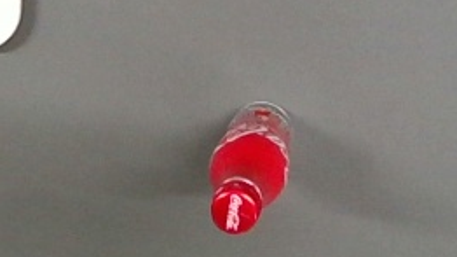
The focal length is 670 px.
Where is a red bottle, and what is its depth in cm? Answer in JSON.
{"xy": [250, 165], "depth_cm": 41.4}
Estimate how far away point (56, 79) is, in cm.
57.0
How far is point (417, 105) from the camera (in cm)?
54.6
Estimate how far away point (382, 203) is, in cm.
56.0
